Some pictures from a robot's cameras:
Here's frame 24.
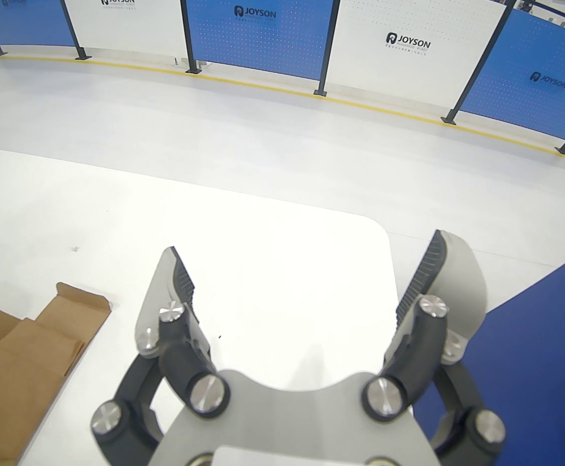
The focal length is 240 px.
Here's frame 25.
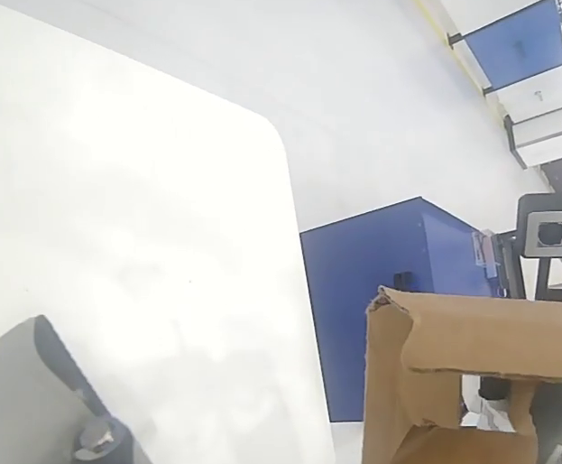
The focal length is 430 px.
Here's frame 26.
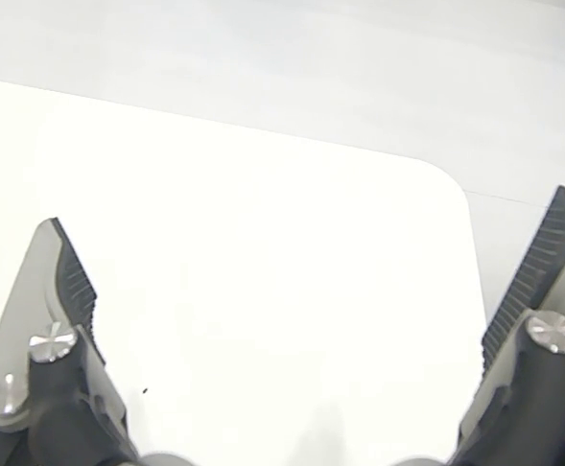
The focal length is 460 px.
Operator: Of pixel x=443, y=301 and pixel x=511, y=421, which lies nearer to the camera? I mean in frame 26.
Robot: It looks like pixel x=511, y=421 is nearer.
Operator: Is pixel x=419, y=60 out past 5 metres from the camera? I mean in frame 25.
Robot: Nope.
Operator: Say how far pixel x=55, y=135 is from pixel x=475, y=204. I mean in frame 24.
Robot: 3.16 metres or so.
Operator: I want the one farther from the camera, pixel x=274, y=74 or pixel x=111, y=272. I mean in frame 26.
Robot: Pixel x=274, y=74 lies farther out.
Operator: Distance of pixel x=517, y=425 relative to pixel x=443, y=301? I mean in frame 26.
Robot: I'd say 0.29 metres.
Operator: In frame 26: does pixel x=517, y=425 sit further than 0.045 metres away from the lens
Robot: Yep.
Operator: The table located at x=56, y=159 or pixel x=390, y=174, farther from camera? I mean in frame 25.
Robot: Pixel x=390, y=174 is the more distant one.
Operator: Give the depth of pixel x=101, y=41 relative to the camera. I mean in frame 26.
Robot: About 1.65 metres.
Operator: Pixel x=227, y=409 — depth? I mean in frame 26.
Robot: Depth: 0.29 metres.
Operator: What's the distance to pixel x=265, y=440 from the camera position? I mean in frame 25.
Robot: 0.55 metres.
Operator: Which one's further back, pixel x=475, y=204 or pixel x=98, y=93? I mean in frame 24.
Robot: Probably pixel x=98, y=93.
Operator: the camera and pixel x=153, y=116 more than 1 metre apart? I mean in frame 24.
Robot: Yep.
